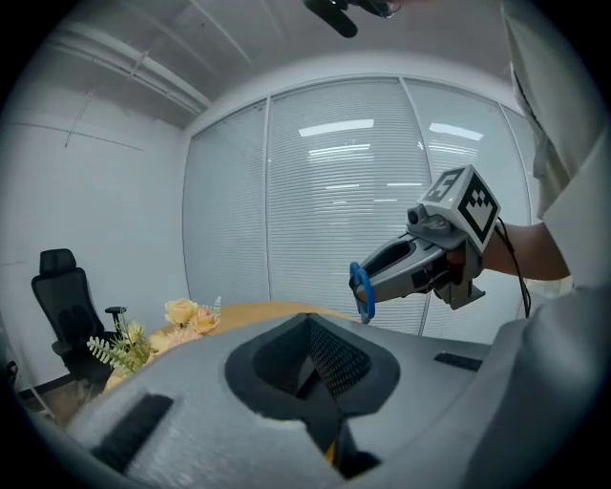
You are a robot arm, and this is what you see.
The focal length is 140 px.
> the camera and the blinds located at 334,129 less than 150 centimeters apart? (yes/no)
yes
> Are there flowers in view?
Yes, there are.
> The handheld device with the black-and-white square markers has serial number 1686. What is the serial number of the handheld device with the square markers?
Its serial number is 1686.
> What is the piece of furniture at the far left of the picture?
A black office chair.
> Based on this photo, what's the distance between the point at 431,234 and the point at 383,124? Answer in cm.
About 107.3 centimeters apart.
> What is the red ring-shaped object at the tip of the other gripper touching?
The ring is blue, not red; it's at the gripper's tip.
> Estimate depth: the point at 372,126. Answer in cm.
The depth is 76.1 centimeters.
